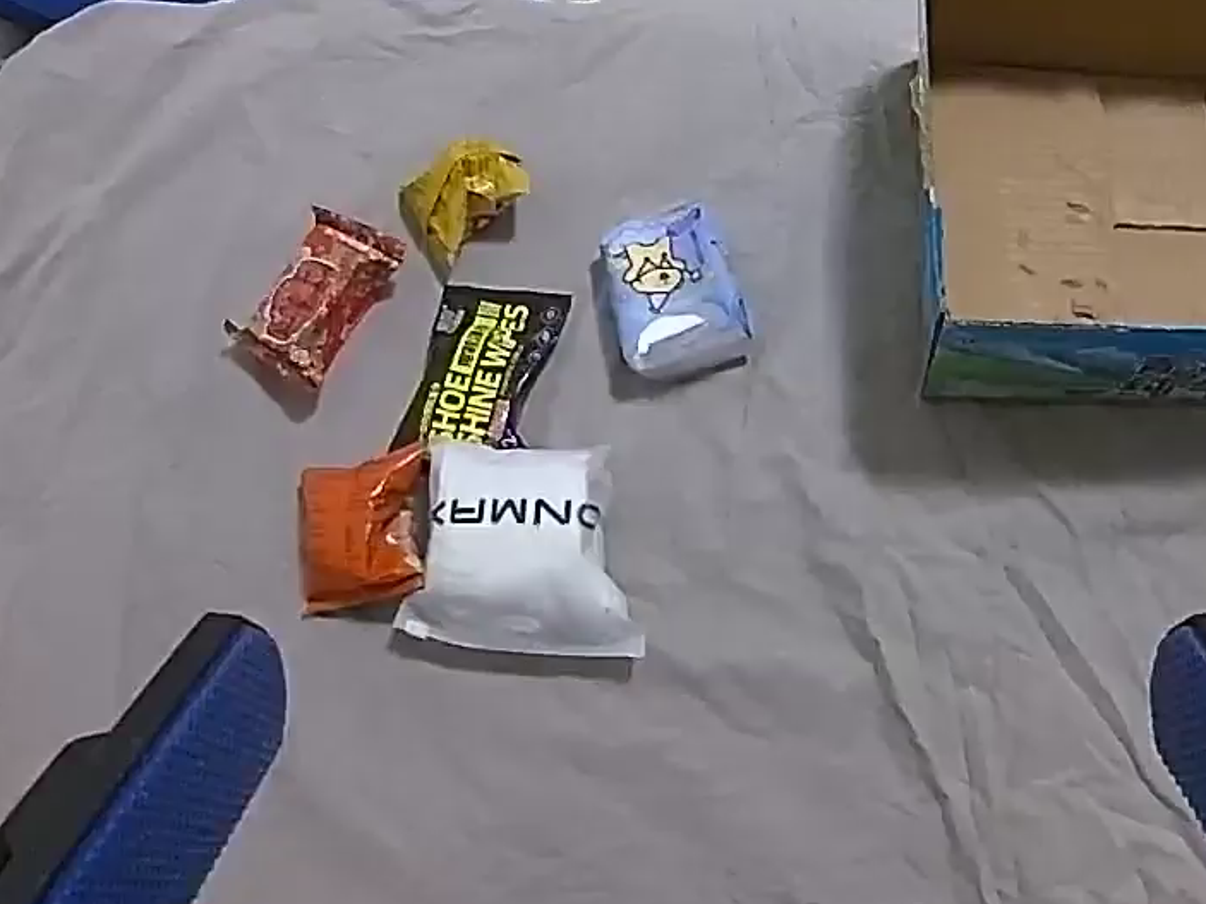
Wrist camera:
Question: Would it be wrong to deny that the light blue tissue pack at column 671, row 294 is to the left of the orange pack at column 362, row 529, from the camera's perspective?
Answer: No

Question: If the arm must grab whichever item is horizontally nearer the left edge of the image, which does it take, the yellow crumpled pack at column 462, row 194 or the light blue tissue pack at column 671, row 294?
Answer: The yellow crumpled pack

Question: If image x increased to the left instead, would the x of the white pack at column 522, row 546 minus the x of the red pack at column 319, row 294 be positive or negative?
Answer: Negative

